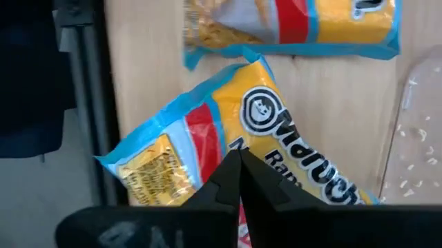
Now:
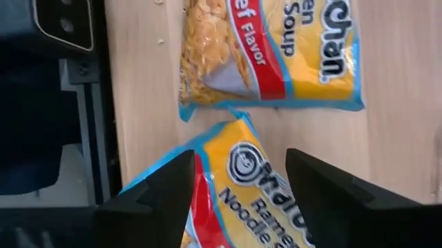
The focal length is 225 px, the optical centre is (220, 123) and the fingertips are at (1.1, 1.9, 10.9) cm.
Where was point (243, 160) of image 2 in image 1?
[259, 106]
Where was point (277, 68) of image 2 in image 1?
out of view
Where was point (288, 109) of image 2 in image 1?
[307, 59]
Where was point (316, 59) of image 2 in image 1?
out of view
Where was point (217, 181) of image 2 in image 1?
[229, 130]
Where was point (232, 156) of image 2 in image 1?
[246, 102]
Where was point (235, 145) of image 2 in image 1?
[250, 89]
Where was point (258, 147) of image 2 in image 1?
[277, 92]
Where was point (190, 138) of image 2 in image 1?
[196, 84]
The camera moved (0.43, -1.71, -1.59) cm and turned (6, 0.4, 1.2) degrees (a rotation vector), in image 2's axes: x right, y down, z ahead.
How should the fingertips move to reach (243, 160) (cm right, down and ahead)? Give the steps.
Same point in image 1: (259, 106)
Lens distortion: small
Without the rotation = (259, 106) rotated by (-6, -0.4, -1.2) degrees = (257, 129)
Disparity in y = 129 - 160 = -31 px
Pixels from centre = 129 - 123 = 6 px
Depth = (focal length * move down - pixels from centre * move ahead) / disparity = (225 * (-1.71) - 6 * (-1.59)) / (-31) = (-384.75 - (-9.54)) / (-31) = -375.21 / (-31) = 12.1 cm
Right of the camera = (x - centre x) * depth / focal length = (243 - 220) * 12.1 / 225 = 1.2 cm
Down from the camera = (y - centre y) * depth / focal length = (160 - 123) * 12.1 / 225 = 2.0 cm
Offset = (right, down, depth) - fingertips = (1.2, 2.0, 12.1) - (1.1, 1.9, 10.9) = (0.1, 0.1, 1.2) cm
Between the fingers? maybe
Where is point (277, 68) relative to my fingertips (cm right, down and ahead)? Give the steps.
Same point in image 1: out of view, so can't triangulate
Depth by eye ~ 12.6 cm
Right of the camera = (x - centre x) * depth / focal length = (277 - 220) * 12.6 / 225 = 3.2 cm
Down from the camera = (y - centre y) * depth / focal length = (68 - 123) * 12.6 / 225 = -3.1 cm
Offset = (right, down, depth) - fingertips = (3.2, -3.1, 12.6) - (1.1, 1.9, 10.9) = (2.1, -5.0, 1.7) cm
Between the fingers? no
